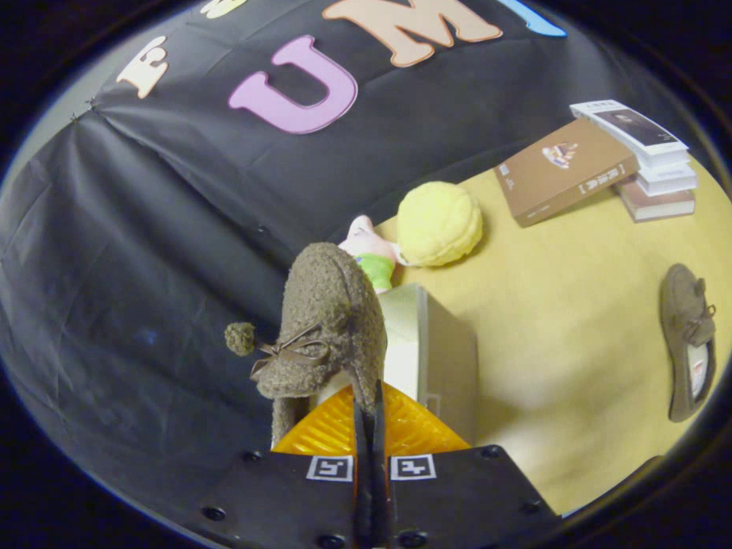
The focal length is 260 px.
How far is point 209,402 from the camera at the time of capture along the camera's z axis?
0.58m

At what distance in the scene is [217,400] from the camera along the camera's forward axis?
60.2cm

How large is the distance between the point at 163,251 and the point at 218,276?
21.1 cm

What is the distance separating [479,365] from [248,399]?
70.6 centimetres

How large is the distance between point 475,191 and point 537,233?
191 mm

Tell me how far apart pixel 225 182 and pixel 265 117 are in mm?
277

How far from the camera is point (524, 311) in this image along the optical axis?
32.0 cm

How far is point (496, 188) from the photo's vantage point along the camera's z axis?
460mm

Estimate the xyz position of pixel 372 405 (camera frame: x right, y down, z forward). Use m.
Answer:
(0.003, 0.072, 0.109)

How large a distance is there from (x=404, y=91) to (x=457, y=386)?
680mm

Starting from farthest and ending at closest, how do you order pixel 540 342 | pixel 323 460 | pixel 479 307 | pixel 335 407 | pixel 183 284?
pixel 183 284, pixel 479 307, pixel 540 342, pixel 335 407, pixel 323 460

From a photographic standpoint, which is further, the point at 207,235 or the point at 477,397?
the point at 207,235

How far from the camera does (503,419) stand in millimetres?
259

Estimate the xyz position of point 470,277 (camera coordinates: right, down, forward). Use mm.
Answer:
(173, 4, 406)

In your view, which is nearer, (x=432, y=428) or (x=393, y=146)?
(x=432, y=428)

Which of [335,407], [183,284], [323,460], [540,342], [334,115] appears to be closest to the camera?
[323,460]

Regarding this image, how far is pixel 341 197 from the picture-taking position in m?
0.75

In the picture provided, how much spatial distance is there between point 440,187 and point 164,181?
32.04 inches

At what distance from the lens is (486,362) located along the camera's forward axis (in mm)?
319

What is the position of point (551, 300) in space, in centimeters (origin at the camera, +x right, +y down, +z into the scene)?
(26.2, 3.9, 29.9)

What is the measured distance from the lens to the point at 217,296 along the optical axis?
722 mm

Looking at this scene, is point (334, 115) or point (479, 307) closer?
point (479, 307)

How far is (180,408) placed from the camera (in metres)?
0.50
